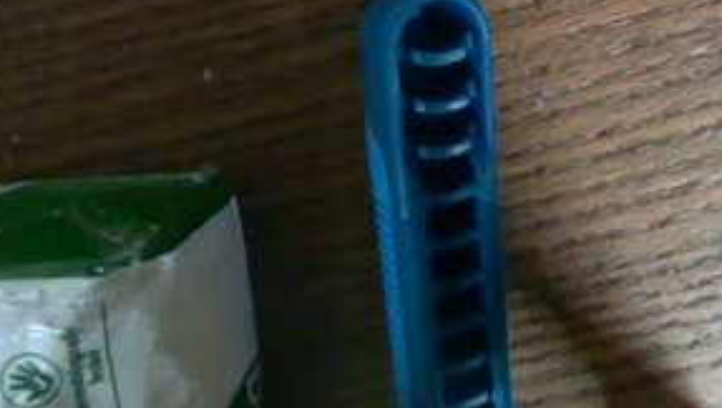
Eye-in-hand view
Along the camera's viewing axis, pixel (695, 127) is 8 centimetres out.
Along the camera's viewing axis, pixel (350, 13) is 8 centimetres out.
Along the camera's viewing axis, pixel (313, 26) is 8 centimetres out.
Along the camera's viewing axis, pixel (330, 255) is 9 centimetres out.
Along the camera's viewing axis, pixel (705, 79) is 8 centimetres out.
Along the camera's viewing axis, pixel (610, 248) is 9 centimetres out.
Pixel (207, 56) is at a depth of 9 centimetres.
